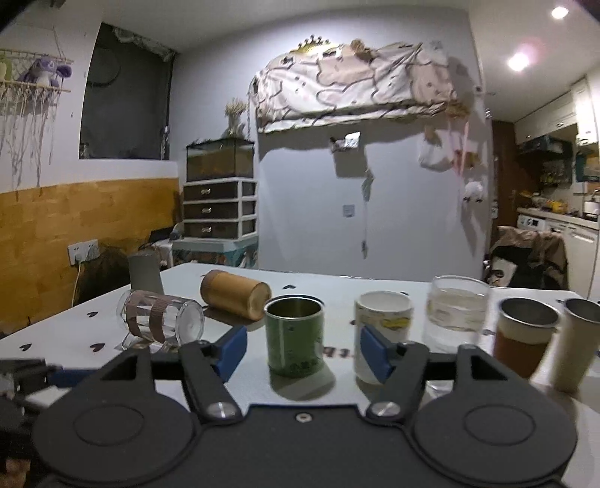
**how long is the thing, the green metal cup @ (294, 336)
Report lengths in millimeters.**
Roughly 106 millimeters.

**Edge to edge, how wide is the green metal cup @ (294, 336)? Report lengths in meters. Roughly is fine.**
I'd put it at 0.07 meters.

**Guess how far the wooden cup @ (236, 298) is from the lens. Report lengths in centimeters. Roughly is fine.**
46 centimeters.

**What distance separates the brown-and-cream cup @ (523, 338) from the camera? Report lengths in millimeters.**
208 millimeters.

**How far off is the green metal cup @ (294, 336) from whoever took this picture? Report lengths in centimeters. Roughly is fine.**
Roughly 31 centimeters.

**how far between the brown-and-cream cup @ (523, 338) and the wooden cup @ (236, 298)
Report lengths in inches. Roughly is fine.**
It comes to 16 inches.

